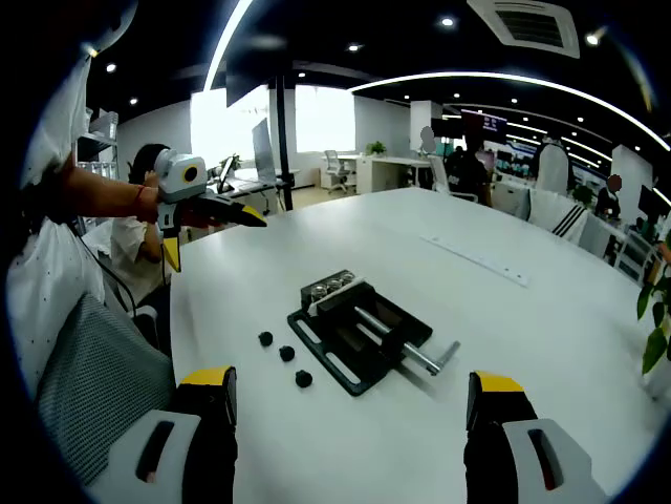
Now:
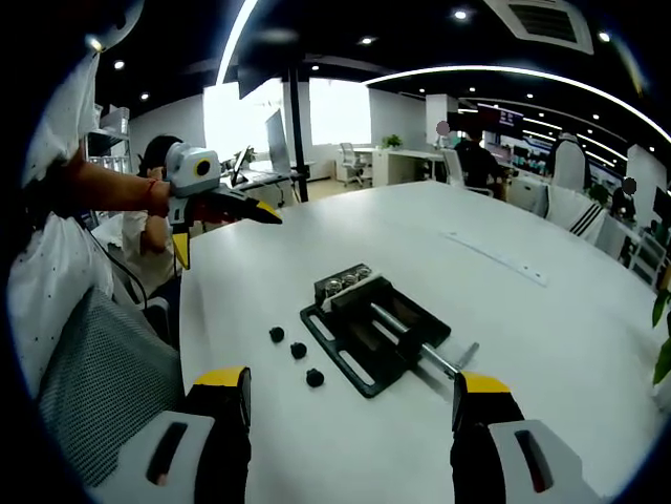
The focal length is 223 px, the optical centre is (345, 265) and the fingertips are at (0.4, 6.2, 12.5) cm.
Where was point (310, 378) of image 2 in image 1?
[299, 379]
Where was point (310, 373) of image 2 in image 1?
[299, 374]
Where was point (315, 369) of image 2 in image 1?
[303, 370]
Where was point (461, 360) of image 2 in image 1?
[443, 358]
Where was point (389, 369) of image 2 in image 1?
[374, 368]
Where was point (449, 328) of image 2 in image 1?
[430, 328]
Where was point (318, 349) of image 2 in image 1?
[305, 351]
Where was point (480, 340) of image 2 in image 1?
[461, 339]
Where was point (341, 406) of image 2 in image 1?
[329, 405]
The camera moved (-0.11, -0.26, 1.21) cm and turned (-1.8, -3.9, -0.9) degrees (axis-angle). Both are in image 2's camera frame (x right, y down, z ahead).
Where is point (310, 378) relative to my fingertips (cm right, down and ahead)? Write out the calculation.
In image 1: (299, 379)
Lens distortion: too large to triangulate
Estimated depth ≈ 20.4 cm
Right of the camera ≈ -3.6 cm
Down from the camera ≈ 11.5 cm
From the fingertips = (right, down, depth) - fingertips = (-3.6, 11.5, 20.4) - (0.4, 6.2, 12.5) = (-4.0, 5.3, 7.9) cm
Is that point where the fingertips would close? no
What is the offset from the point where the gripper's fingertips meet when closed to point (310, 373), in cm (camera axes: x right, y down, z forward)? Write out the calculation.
In image 1: (299, 374)
Lens distortion: small
Without the rotation = (299, 374) rotated by (1.8, 3.9, 0.9) degrees = (314, 364)
Parallax in y = 364 - 373 = -9 px, too small to triangulate
Estimated depth ≈ 20.6 cm
Right of the camera ≈ -3.6 cm
Down from the camera ≈ 11.0 cm
From the fingertips = (right, down, depth) - fingertips = (-3.6, 11.0, 20.6) - (0.4, 6.2, 12.5) = (-4.0, 4.8, 8.1) cm
Is that point where the fingertips would close? no
